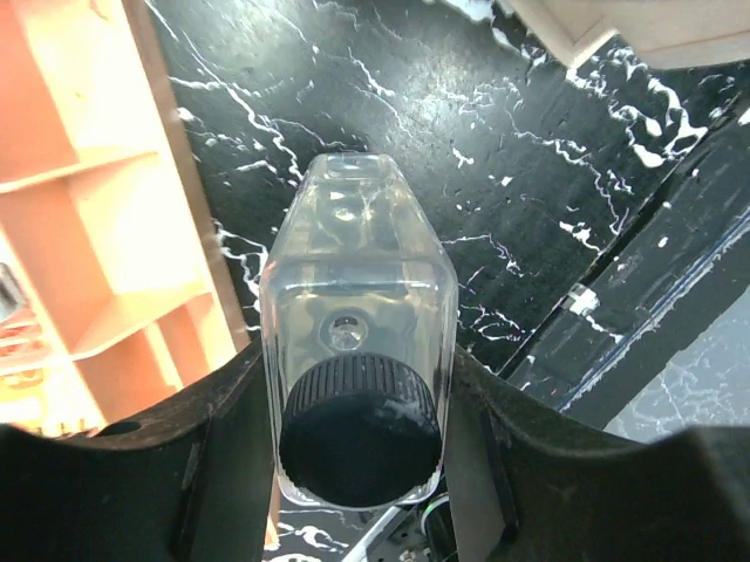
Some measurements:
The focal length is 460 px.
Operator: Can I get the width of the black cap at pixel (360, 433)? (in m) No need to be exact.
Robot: 0.03m
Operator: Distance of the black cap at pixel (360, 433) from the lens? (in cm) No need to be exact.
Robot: 10cm
